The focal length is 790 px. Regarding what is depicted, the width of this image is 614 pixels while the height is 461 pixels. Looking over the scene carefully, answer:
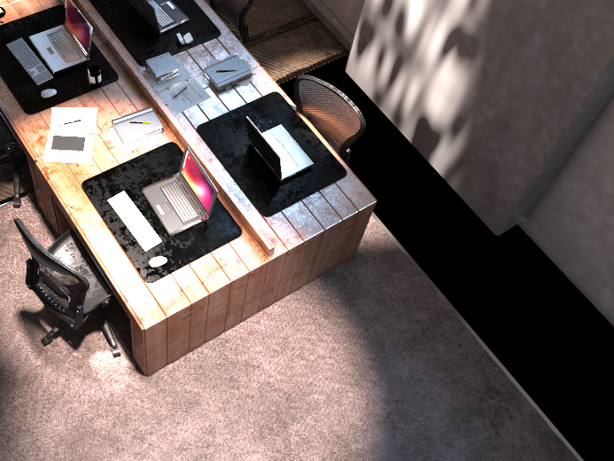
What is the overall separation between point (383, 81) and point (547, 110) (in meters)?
1.63

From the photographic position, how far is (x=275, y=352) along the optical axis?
208 inches

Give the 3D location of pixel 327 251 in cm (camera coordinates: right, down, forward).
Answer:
(14, 14, 531)

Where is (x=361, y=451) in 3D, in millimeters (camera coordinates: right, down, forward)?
(339, 1393, 5027)

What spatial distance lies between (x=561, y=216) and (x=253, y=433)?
2679 millimetres

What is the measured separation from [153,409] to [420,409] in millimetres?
1730

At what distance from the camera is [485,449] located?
16.9ft

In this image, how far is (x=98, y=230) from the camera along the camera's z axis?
4733 mm

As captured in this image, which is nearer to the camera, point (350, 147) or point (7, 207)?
point (7, 207)

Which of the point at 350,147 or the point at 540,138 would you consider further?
the point at 350,147

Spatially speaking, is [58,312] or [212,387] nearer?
[58,312]

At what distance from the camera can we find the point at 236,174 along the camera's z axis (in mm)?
5099

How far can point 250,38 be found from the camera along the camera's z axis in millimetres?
6799

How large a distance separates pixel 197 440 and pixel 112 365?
730mm

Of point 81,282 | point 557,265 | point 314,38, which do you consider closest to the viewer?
point 81,282

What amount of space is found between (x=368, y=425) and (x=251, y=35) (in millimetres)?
3535

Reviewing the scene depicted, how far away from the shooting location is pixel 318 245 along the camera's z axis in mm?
5116

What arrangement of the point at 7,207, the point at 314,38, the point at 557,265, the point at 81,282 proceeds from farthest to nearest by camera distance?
1. the point at 314,38
2. the point at 557,265
3. the point at 7,207
4. the point at 81,282

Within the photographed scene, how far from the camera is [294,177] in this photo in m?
5.15

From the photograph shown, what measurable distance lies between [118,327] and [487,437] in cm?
253

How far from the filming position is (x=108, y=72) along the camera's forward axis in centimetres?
539

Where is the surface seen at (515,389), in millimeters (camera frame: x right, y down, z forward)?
(1409, 1076, 5408)

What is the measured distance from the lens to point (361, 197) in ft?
16.9
